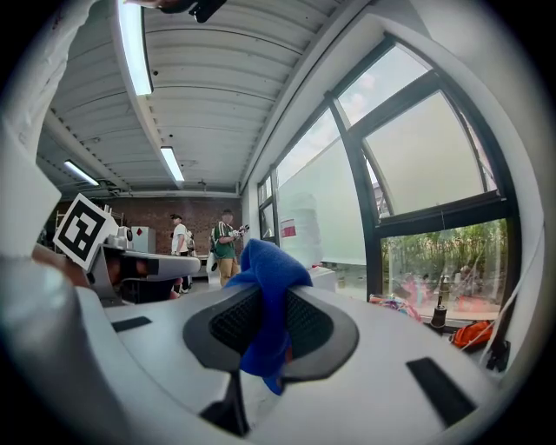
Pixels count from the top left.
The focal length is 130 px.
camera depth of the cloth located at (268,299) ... 3.6 inches
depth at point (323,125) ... 52.8 inches
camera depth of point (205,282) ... 119.9 inches
